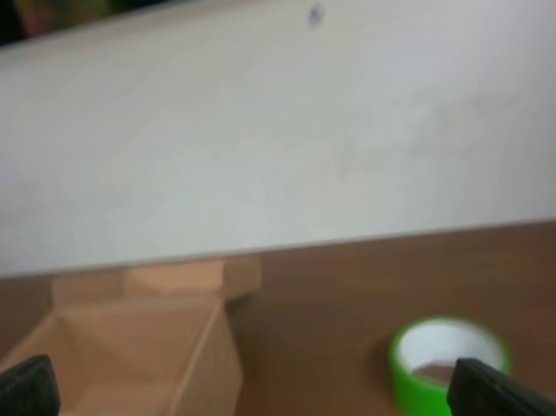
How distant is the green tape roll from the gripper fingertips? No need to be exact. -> Distance is 35 cm.
